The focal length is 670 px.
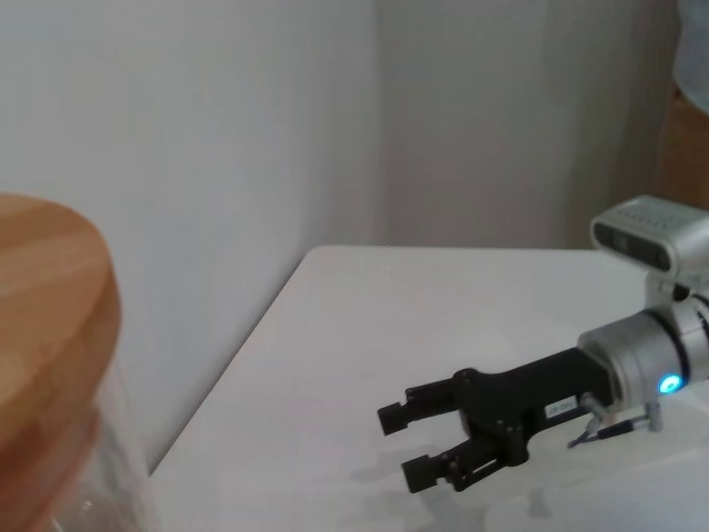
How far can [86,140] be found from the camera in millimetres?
428

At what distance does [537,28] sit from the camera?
1.115 metres

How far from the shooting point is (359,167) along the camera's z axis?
1.078 m

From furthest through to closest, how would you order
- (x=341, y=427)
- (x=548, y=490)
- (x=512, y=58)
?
(x=512, y=58), (x=341, y=427), (x=548, y=490)

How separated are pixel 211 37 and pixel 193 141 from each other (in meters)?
0.096

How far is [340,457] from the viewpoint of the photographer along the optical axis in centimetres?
50.0

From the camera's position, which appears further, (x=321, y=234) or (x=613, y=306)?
(x=321, y=234)

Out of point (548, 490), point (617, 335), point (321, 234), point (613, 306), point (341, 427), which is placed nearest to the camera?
point (617, 335)

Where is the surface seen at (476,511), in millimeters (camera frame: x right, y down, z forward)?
(84, 158, 444)

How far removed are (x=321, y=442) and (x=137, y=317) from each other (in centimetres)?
16.6

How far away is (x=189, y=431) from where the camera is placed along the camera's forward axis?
0.541 meters

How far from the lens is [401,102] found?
3.891 ft

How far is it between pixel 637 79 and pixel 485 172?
291 mm

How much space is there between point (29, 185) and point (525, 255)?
0.538 metres

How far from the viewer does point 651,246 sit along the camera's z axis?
34.6 centimetres

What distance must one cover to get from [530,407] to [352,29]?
767 mm

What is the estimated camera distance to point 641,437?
1.611ft

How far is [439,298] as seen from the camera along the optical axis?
27.36 inches

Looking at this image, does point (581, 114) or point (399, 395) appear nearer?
point (399, 395)

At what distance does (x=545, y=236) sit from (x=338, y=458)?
0.900 meters

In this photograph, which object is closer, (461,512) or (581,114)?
(461,512)

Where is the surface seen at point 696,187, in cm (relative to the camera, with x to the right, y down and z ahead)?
(47.8, -11.1, 93.6)

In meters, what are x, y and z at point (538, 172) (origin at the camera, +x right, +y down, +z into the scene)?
(0.350, -0.176, 1.239)
